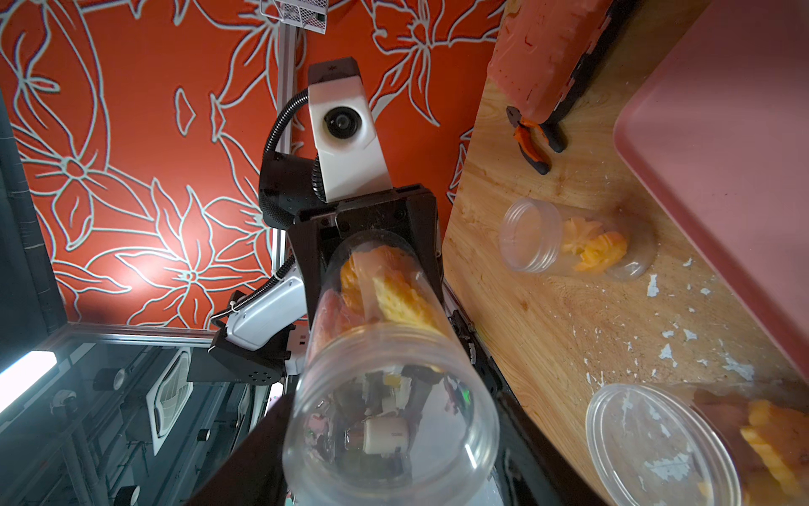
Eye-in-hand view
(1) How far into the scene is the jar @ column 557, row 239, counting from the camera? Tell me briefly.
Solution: Roughly 237 millimeters from the viewpoint.
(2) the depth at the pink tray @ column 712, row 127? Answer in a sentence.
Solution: The pink tray @ column 712, row 127 sits about 229 millimeters away.
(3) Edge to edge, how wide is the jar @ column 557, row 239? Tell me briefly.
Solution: Just about 60 millimeters.
